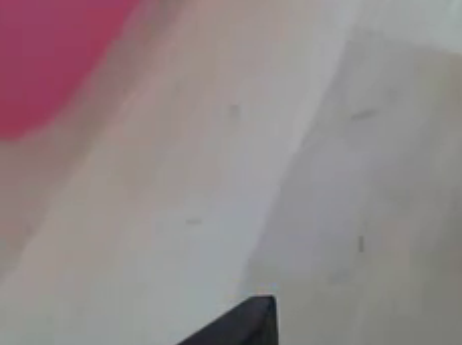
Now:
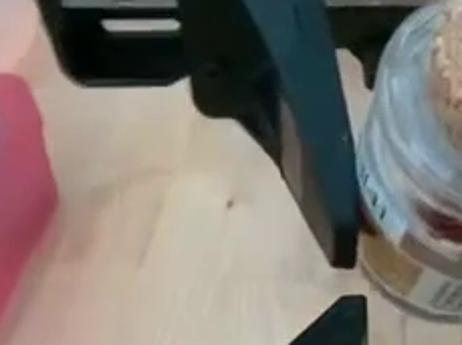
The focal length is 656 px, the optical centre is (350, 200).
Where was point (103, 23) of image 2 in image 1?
out of view
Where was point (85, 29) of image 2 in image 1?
out of view
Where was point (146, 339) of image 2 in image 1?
[412, 14]
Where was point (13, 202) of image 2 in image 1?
out of view
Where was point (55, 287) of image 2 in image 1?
out of view
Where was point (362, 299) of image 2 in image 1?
on the gripper
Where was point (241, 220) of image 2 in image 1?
out of view
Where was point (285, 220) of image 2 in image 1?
out of view
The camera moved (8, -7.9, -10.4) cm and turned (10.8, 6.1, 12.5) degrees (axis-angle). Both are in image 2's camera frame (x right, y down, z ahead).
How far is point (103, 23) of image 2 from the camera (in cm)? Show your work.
In image 1: out of view, so can't triangulate
Depth by eye: about 17.1 cm
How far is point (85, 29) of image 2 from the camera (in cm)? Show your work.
In image 1: out of view, so can't triangulate
Depth by eye: about 16.8 cm
